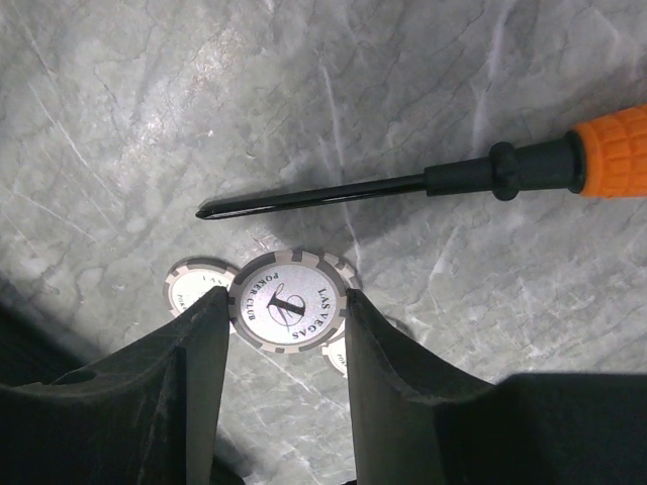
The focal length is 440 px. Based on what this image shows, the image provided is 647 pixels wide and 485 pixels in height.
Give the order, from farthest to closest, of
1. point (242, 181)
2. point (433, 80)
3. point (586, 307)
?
point (586, 307) → point (242, 181) → point (433, 80)

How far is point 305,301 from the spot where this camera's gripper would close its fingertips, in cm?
0.8

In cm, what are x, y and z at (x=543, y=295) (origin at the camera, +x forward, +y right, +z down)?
(17.2, 8.5, 2.0)

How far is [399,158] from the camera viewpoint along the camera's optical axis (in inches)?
5.69

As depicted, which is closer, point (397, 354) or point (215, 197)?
point (397, 354)

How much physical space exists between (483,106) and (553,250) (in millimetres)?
62

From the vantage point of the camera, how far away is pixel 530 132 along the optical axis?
0.449 feet

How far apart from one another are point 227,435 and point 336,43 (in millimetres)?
213

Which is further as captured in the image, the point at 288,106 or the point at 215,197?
the point at 215,197

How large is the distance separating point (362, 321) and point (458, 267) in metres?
0.073

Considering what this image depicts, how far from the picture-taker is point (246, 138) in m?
0.145

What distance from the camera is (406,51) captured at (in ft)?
0.415

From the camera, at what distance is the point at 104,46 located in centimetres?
13.1

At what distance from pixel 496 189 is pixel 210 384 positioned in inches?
3.81

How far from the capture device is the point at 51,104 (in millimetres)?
142

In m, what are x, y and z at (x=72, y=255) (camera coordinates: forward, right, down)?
(0.179, -0.106, 0.005)

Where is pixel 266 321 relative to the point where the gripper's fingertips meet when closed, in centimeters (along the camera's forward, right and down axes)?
(0.5, -0.8, 1.0)

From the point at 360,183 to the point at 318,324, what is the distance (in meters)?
0.052

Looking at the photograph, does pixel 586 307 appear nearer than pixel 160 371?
No

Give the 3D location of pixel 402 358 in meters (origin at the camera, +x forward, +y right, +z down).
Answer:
(0.085, 0.015, 0.022)

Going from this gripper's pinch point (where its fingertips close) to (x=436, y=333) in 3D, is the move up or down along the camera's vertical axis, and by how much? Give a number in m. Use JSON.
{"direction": "down", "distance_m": 0.021}

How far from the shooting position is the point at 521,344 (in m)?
0.187

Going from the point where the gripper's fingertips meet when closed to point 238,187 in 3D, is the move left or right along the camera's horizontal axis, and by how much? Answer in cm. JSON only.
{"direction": "left", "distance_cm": 1.8}

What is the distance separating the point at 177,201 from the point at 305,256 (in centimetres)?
5.3

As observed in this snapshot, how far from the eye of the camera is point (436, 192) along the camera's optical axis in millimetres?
137

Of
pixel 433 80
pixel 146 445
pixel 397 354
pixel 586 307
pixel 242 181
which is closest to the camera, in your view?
pixel 146 445

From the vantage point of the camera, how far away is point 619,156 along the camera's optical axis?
0.117 metres
